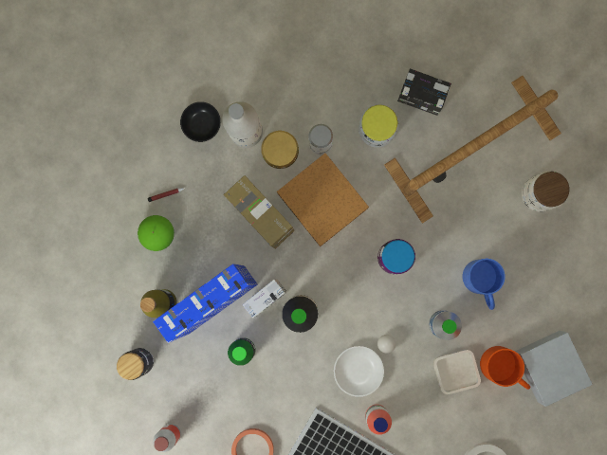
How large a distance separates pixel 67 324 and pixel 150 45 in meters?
0.671

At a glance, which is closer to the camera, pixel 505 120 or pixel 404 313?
pixel 505 120

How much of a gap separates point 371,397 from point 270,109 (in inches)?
27.46

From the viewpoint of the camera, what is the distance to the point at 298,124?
243.0 cm

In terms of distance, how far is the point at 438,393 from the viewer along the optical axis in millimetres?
2395

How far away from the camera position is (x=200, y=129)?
2.429m

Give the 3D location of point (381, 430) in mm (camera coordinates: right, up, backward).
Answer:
(166, -431, -2240)

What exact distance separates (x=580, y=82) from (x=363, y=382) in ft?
2.778

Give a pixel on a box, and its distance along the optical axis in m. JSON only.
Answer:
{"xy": [205, 302], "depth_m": 2.088}

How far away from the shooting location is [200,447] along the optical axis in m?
2.398

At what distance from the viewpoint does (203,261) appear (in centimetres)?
241.8

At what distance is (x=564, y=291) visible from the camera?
7.880 feet

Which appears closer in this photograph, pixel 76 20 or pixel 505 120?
pixel 505 120

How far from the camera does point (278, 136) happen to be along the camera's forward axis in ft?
7.854

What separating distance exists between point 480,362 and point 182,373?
2.219 ft

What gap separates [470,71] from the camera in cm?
242.9

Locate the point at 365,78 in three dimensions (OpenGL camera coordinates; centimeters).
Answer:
(14.3, 34.4, -243.3)
